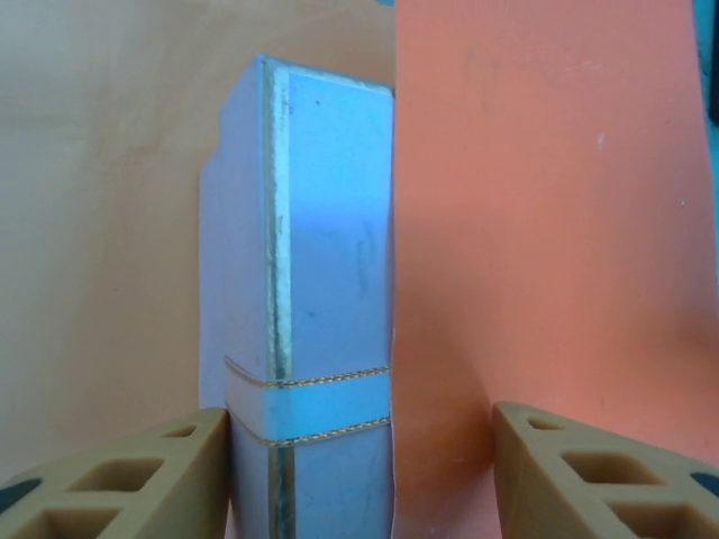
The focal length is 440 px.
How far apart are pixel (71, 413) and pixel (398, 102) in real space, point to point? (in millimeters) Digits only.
111
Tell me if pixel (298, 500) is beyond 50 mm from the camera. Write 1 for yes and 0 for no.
1
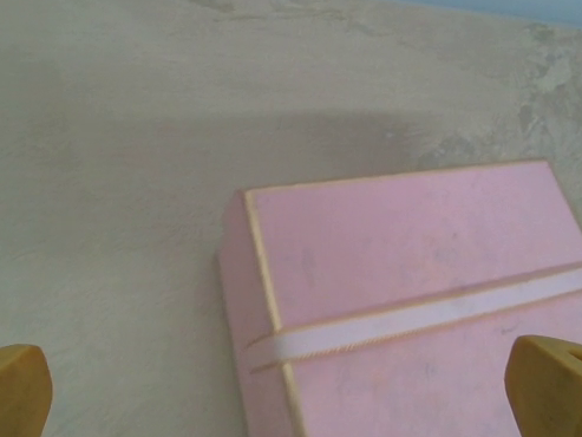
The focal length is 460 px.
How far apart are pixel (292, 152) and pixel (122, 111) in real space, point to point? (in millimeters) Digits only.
95
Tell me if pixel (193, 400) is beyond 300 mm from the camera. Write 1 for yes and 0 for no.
0
